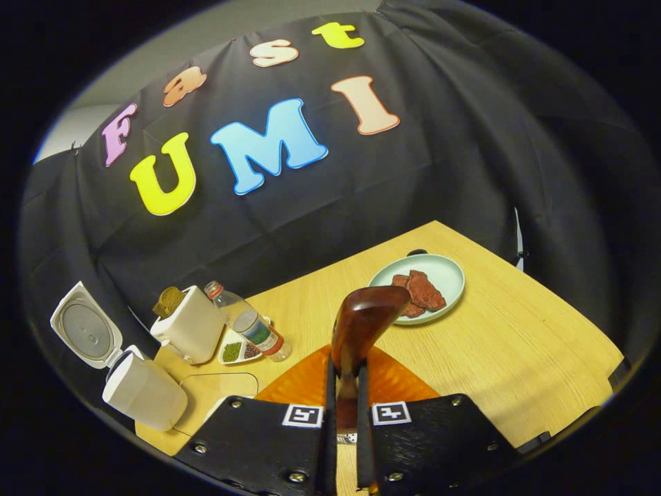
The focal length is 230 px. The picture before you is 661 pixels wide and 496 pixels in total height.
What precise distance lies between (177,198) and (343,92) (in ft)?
2.439

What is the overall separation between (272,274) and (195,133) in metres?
0.700

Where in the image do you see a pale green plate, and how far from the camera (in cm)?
[443, 275], 42.4 cm

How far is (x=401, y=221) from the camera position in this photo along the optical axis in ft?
2.438

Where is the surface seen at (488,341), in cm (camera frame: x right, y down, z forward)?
(24.3, 16.5, 25.0)

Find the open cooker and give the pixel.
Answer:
(140, 389)

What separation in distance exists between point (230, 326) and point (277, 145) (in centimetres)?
62.0

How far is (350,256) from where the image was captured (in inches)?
27.99

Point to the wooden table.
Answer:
(522, 345)

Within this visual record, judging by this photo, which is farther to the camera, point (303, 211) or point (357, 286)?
point (303, 211)

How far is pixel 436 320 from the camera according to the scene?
344 millimetres

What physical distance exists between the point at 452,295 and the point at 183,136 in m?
1.021

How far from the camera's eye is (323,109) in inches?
23.85

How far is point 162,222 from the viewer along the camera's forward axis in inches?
27.99

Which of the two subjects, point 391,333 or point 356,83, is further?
point 356,83

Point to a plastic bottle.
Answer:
(250, 327)

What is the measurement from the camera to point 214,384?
0.378 metres

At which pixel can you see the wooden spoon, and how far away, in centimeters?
(359, 320), 8.5 centimeters

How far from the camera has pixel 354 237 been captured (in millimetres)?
763

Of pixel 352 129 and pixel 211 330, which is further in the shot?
pixel 352 129

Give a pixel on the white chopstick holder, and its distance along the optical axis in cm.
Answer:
(192, 327), 47.2 cm

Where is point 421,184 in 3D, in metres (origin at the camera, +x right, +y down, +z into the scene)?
(0.311, -0.250, 0.696)

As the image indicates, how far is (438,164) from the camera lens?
0.666 m
